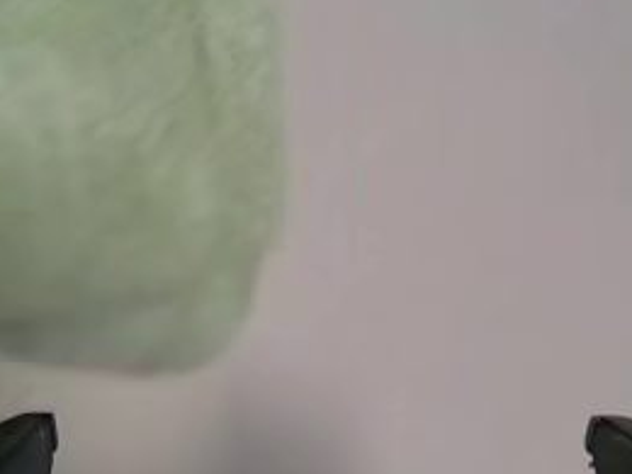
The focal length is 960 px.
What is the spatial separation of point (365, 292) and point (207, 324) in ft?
0.138

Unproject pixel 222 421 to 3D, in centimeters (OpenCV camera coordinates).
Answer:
(-1.8, 3.5, 17.9)

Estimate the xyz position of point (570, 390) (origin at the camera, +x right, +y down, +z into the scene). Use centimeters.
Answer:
(6.2, 3.8, 23.9)

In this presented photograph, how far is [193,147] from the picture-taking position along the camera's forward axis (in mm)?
202

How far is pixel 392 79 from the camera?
0.248 m

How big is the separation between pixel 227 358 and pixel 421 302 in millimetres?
56

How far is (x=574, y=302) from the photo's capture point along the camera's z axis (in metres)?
0.255

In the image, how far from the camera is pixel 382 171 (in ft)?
0.763

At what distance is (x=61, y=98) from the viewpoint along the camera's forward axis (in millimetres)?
188

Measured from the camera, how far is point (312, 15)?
24.0 cm

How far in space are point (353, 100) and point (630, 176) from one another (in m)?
0.102

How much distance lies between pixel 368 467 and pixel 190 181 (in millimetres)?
69

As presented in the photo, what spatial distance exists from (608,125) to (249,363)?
0.159m

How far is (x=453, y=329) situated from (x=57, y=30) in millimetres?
110

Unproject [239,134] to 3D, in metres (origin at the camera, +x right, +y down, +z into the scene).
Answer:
(-0.017, -0.022, 0.211)

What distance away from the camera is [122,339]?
0.175 metres

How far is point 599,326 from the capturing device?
0.843 ft

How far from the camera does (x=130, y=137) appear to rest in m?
0.194
